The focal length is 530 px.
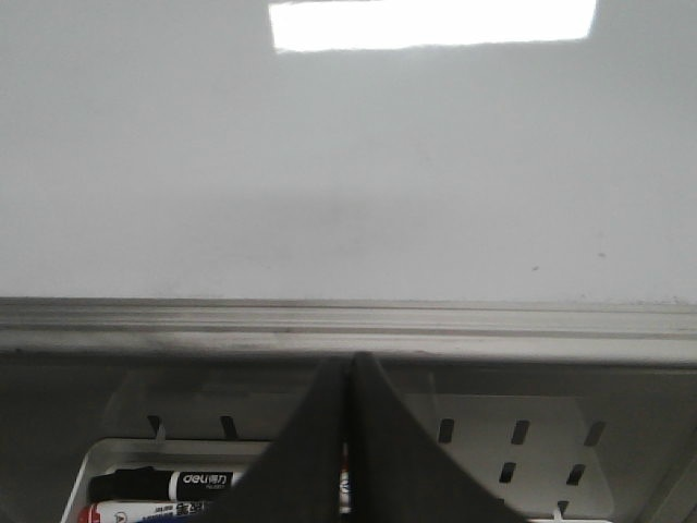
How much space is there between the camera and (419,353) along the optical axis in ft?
0.601

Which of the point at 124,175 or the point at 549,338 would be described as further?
the point at 124,175

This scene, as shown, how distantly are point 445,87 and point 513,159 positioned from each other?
3.5cm

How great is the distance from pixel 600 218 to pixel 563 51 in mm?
59

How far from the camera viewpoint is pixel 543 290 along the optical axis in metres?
0.184

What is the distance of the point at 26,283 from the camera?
202 millimetres

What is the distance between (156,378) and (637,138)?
202 mm

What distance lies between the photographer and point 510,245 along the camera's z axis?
0.610 feet

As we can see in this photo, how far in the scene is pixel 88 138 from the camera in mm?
205

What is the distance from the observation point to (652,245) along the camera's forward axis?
0.181 m

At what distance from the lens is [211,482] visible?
293 mm

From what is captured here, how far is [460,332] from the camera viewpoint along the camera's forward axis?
18.4 cm

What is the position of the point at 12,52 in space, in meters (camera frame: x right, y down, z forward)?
(-0.133, -0.077, 0.210)

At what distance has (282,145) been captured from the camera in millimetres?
196

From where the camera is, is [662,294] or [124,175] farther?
[124,175]

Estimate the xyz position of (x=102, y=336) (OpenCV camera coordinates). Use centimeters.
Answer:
(-8.7, 3.0, 18.8)

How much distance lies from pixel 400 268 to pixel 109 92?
129 mm

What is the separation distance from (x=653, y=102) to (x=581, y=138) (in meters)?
0.027

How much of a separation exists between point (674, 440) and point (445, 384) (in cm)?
15.3

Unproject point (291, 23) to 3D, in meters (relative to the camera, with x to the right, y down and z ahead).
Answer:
(-0.023, -0.083, 0.197)
